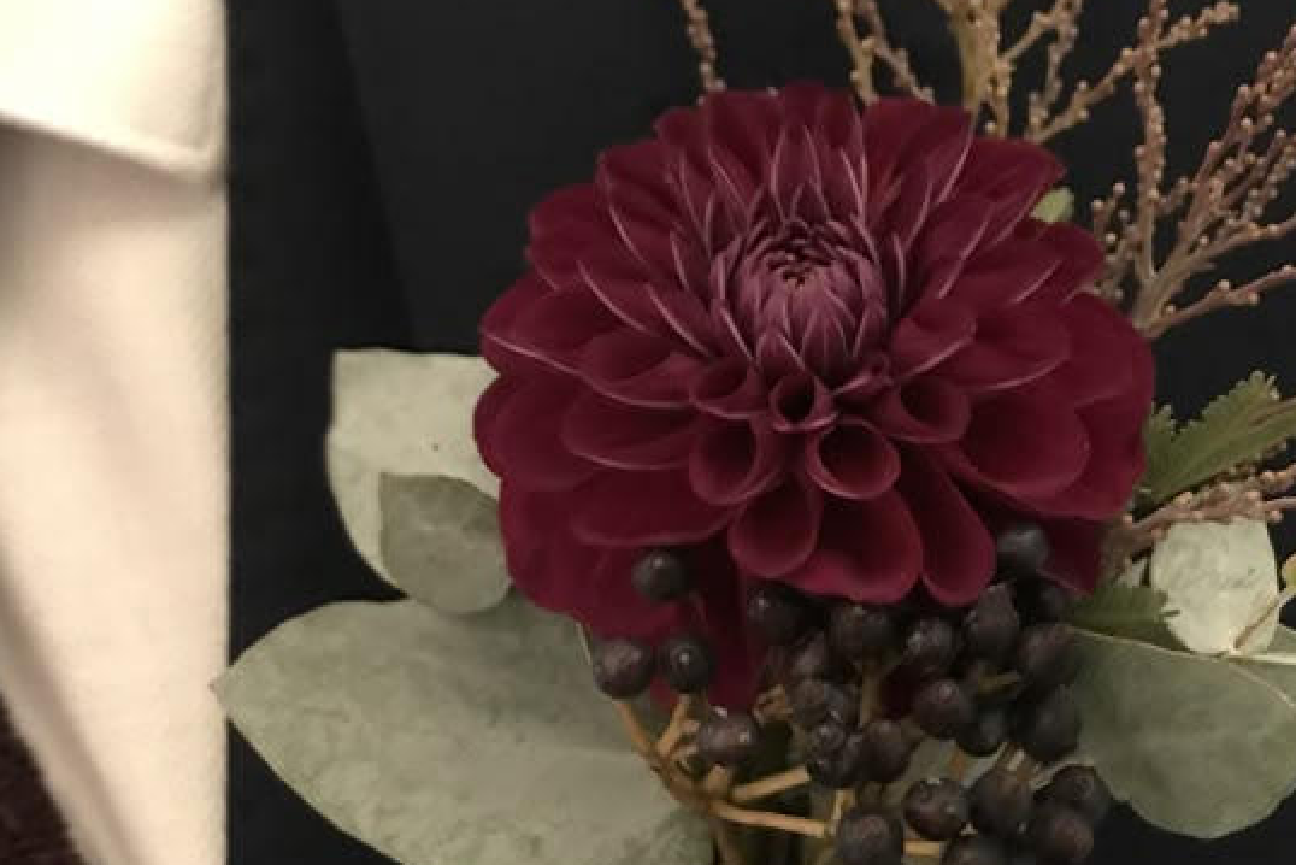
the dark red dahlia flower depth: 19 cm
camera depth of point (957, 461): 19 cm
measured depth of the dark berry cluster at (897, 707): 21 cm
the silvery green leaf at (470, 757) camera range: 22 cm
